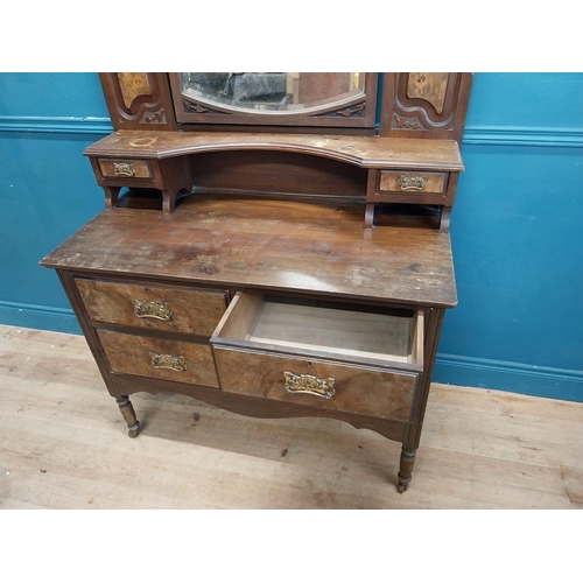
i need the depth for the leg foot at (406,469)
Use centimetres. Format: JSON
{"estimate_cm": 168.0}

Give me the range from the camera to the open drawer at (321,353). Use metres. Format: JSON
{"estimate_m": 1.346}

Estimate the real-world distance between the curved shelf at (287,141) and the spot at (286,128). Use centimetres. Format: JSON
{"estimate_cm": 8.8}

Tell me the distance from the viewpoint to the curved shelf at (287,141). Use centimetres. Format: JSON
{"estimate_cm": 162.0}

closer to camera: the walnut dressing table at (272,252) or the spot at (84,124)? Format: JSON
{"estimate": "walnut dressing table at (272,252)"}

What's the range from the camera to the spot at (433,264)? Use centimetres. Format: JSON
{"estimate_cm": 146.4}

